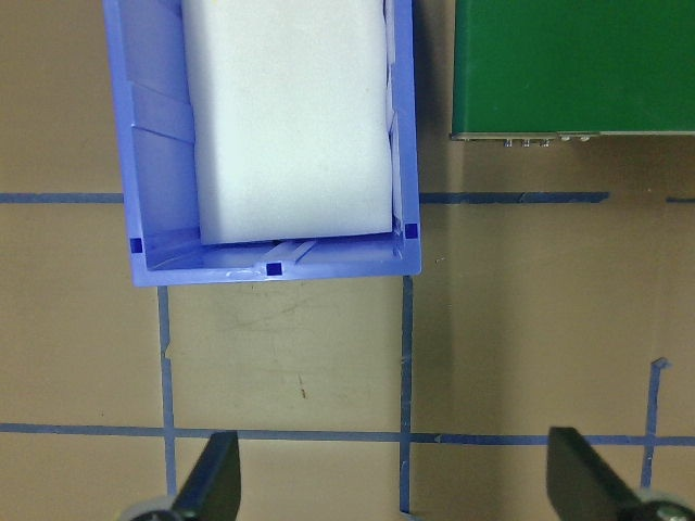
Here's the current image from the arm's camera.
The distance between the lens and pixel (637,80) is 38.2 cm.
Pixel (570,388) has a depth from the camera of 48.2 cm.
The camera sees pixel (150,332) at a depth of 49.7 cm.
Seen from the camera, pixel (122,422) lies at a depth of 51.1 cm.
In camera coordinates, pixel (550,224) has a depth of 46.3 cm.
